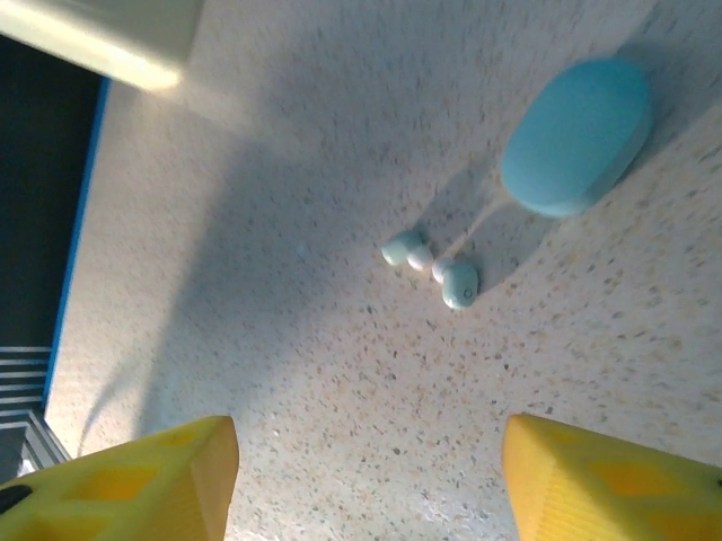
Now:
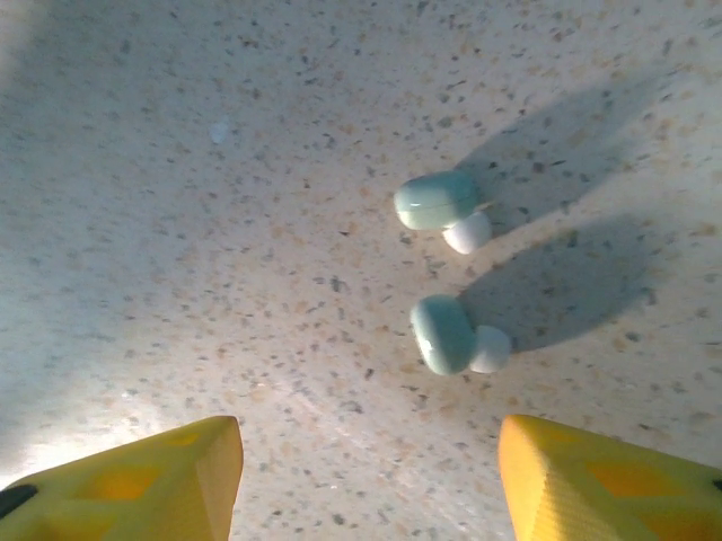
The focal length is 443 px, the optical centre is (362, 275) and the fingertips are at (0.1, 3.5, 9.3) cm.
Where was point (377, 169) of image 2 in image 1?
[377, 242]
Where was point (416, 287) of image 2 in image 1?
[408, 297]
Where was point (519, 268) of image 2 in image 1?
[452, 269]
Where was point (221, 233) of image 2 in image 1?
[309, 302]
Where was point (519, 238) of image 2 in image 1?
[448, 253]
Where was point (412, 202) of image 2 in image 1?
[389, 250]
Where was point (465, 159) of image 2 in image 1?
[416, 223]
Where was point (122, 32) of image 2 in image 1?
[248, 214]
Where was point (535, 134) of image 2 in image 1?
[444, 200]
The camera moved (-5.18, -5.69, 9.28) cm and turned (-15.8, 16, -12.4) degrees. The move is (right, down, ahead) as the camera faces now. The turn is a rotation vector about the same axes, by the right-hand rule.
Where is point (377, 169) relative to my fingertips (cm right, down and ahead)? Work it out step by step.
In image 1: (377, 242)
Lens distortion: small
With the camera's turn undone = (377, 242) rotated by (15.8, -16, 12.4) degrees = (270, 101)
Shift in x = 270 - 377 = -107 px
Pixels from centre = 270 - 362 = -92 px
Depth = (focal length * move right - pixels from centre * move ahead) / shift = (443 * (-5.18) - (-92) * 9.28) / (-107) = (-2294.74 - (-853.76)) / (-107) = -1440.98 / (-107) = 13.5 cm
Right of the camera = (x - centre x) * depth / focal length = (377 - 362) * 13.5 / 443 = 0.5 cm
Down from the camera = (y - centre y) * depth / focal length = (169 - 275) * 13.5 / 443 = -3.2 cm
Offset = (right, down, depth) - fingertips = (0.5, -3.2, 13.5) - (0.1, 3.5, 9.3) = (0.4, -6.7, 4.2) cm
Is that point where the fingertips would close? no
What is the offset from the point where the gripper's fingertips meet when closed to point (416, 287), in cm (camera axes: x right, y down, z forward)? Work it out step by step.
In image 1: (408, 297)
Lens distortion: small
With the camera's turn undone = (408, 297) rotated by (15.8, -16, 12.4) degrees = (291, 169)
Shift in x = 291 - 416 = -125 px
Pixels from centre = 291 - 362 = -71 px
Depth = (focal length * move right - pixels from centre * move ahead) / shift = (443 * (-5.18) - (-71) * 9.28) / (-125) = (-2294.74 - (-658.88)) / (-125) = -1635.86 / (-125) = 13.1 cm
Right of the camera = (x - centre x) * depth / focal length = (416 - 362) * 13.1 / 443 = 1.6 cm
Down from the camera = (y - centre y) * depth / focal length = (287 - 275) * 13.1 / 443 = 0.4 cm
Offset = (right, down, depth) - fingertips = (1.6, 0.4, 13.1) - (0.1, 3.5, 9.3) = (1.5, -3.1, 3.8) cm
Is that point where the fingertips would close? no
